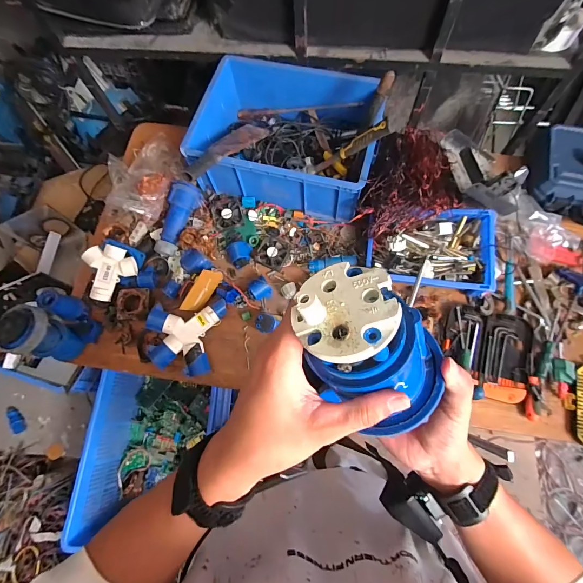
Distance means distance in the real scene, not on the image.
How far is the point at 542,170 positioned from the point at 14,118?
2425 mm

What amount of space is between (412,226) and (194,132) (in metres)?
0.63

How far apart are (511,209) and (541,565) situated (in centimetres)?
85.7

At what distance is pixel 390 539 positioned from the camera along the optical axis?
32.1 cm

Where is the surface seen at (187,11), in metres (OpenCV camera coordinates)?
(-0.298, -0.807, 0.957)

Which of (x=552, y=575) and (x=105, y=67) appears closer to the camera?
(x=552, y=575)

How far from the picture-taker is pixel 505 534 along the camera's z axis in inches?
11.61

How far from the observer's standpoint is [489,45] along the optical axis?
90.5cm

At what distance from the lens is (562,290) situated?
859 millimetres

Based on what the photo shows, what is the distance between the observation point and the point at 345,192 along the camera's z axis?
2.678 ft

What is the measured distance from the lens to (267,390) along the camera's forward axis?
0.677ft

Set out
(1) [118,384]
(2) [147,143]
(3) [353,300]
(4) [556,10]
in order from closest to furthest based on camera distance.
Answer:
(3) [353,300]
(4) [556,10]
(2) [147,143]
(1) [118,384]

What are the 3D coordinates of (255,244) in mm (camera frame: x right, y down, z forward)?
(-101, -134, 941)

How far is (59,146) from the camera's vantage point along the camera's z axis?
1.58 m

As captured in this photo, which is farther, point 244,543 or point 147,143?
point 147,143

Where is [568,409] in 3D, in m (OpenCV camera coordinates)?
(0.680, 0.288, 0.782)

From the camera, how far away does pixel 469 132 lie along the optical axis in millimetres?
1335

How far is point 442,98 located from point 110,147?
57.90 inches

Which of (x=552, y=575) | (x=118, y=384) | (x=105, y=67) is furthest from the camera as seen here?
(x=105, y=67)

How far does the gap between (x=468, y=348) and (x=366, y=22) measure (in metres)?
0.99

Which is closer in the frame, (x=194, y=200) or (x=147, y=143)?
(x=194, y=200)

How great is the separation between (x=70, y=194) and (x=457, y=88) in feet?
5.19

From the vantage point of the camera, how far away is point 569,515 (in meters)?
1.39
